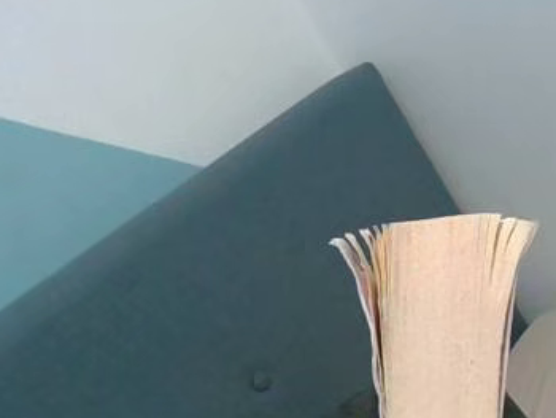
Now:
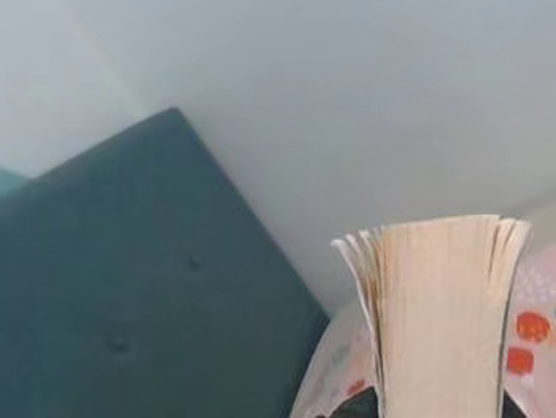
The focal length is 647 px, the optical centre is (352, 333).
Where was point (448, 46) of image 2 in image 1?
out of view
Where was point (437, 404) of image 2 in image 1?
moved
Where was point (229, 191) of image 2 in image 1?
[420, 167]
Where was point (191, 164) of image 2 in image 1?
[376, 138]
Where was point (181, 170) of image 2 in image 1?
[362, 148]
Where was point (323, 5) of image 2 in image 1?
out of view
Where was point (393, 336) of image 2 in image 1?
moved
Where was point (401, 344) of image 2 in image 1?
moved
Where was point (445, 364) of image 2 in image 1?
moved
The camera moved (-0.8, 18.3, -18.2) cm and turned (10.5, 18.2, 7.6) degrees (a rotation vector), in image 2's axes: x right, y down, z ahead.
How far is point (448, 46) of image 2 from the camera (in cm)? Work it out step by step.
In image 1: out of view, so can't triangulate
Depth: about 91.7 cm
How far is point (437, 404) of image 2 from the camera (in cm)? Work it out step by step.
In image 1: it moved, so can't triangulate
Depth: about 8.8 cm
